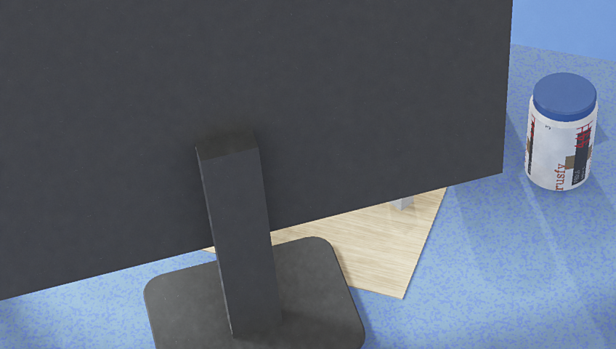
### What's the grasp width for the jar (meters)?
0.07 m

### How far from the camera would you say the jar is (meters)?
1.39 m

### Figure out the length of the jar. Give it in meters.
0.14 m

